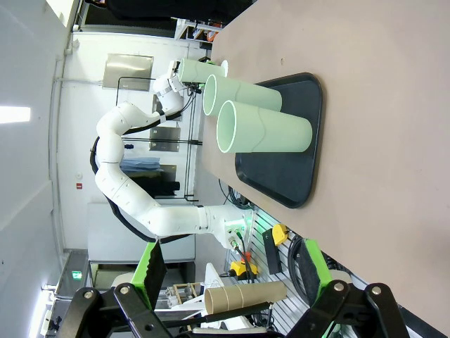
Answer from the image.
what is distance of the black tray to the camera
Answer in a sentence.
The depth at the black tray is 21.1 inches.

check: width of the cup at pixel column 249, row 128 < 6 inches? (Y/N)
Y

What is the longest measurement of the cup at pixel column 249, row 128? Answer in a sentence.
The real-world length of the cup at pixel column 249, row 128 comes to approximately 6.8 inches.

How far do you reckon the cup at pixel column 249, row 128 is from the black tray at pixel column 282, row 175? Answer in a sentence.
Measured point to point, the cup at pixel column 249, row 128 and the black tray at pixel column 282, row 175 are 7.3 inches apart.

